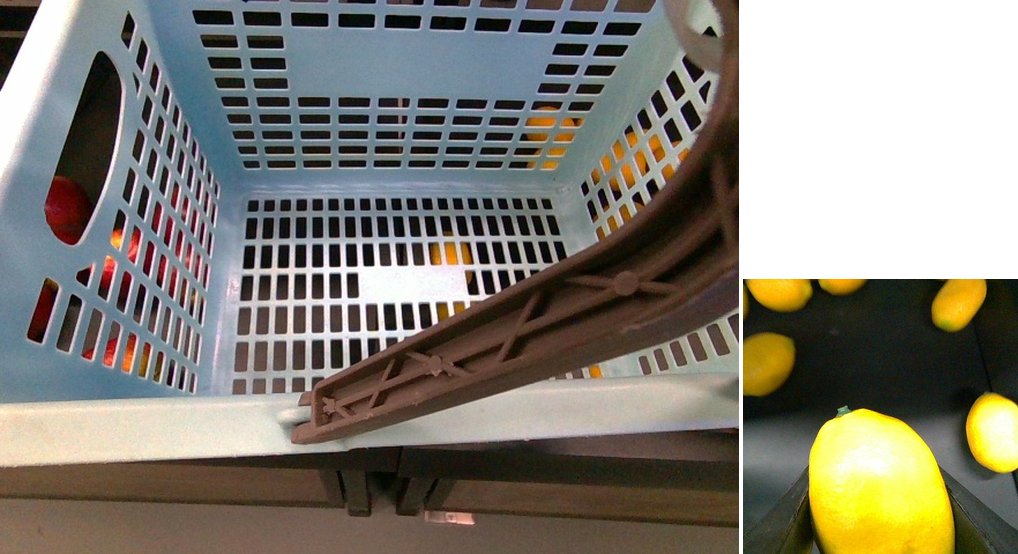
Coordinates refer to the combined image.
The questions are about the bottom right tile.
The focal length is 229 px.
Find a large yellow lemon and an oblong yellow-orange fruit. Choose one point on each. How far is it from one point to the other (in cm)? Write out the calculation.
Large yellow lemon: at (879, 491), depth ~ 6.8 cm
Oblong yellow-orange fruit: at (958, 302), depth ~ 28.4 cm
Gap across the image ~ 20.8 cm
Depth gap = 28.4 - 6.8 = 21.6 cm
Straight-line distance = sqrt(gap across the image**2 + depth gap**2) = sqrt(20.8**2 + 21.6**2) = 30.0 cm
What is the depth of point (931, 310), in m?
0.320
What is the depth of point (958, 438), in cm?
26.8
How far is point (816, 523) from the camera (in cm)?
7.2
